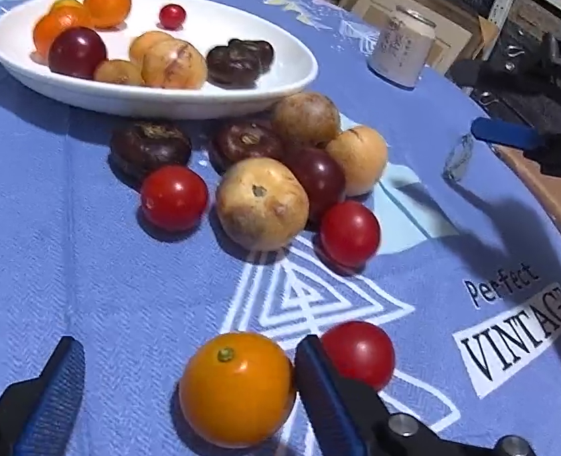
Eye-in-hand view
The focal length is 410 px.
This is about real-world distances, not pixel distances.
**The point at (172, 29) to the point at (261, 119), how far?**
It's about 17.7 centimetres.

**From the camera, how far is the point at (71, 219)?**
Looks like 17.2 centimetres.

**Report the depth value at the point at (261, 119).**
27.3 centimetres from the camera.

